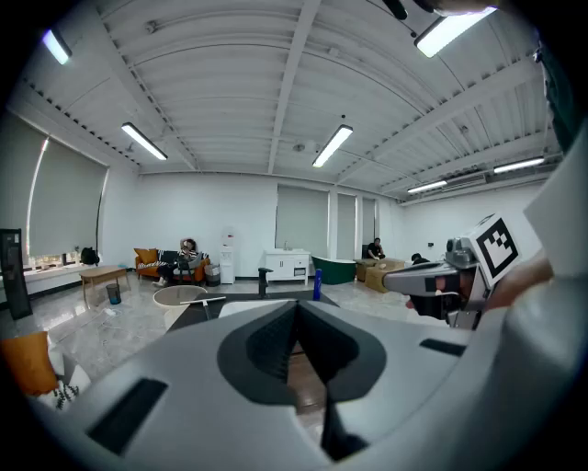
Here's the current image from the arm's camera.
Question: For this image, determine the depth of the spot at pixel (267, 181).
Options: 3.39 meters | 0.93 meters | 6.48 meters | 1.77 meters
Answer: 3.39 meters

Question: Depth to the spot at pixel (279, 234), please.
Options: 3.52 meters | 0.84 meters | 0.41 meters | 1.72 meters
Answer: 3.52 meters

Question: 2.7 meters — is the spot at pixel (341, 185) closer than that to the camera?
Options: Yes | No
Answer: No

